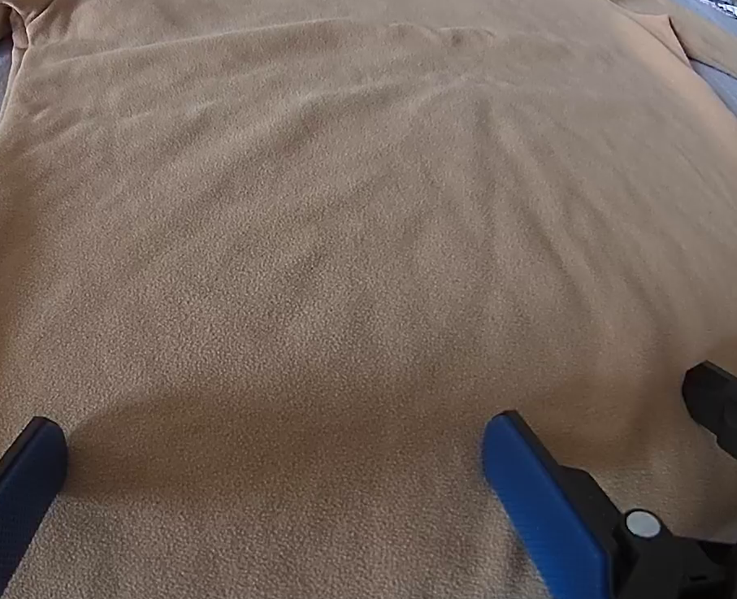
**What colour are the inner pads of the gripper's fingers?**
The inner pads of the gripper's fingers are blue.

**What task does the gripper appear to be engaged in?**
The gripper appears to be handling or preparing to fold a garment that is laid out flat.

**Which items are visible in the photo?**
A tan garment, gripper fingers, and part of a greyish surface beneath.

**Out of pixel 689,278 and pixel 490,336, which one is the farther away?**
Pixel 689,278.

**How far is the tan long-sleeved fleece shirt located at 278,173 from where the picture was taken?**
6.2 inches.

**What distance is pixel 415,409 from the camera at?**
4.9 inches.

